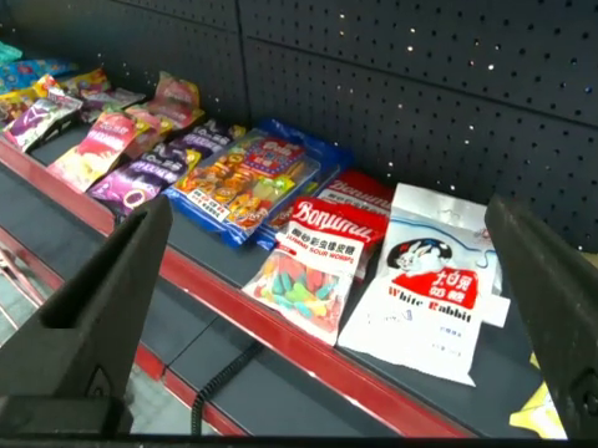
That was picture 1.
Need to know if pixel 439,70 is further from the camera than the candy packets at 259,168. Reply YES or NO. NO
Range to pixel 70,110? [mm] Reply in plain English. Pixel 70,110 sits about 768 mm away.
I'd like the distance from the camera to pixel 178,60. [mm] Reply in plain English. It's about 777 mm away.
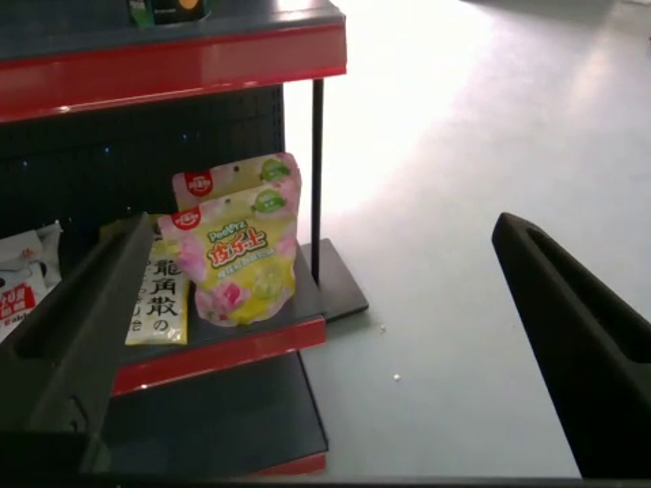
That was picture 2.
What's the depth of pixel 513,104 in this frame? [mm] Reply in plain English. Approximately 2132 mm.
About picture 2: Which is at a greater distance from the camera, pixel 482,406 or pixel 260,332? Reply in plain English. I'd go with pixel 482,406.
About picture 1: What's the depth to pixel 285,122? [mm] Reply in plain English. I'd estimate 710 mm.
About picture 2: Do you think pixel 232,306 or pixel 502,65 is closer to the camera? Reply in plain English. Pixel 232,306 is nearer the lens.
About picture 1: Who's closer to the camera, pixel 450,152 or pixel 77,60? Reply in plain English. Pixel 450,152 sits closer.
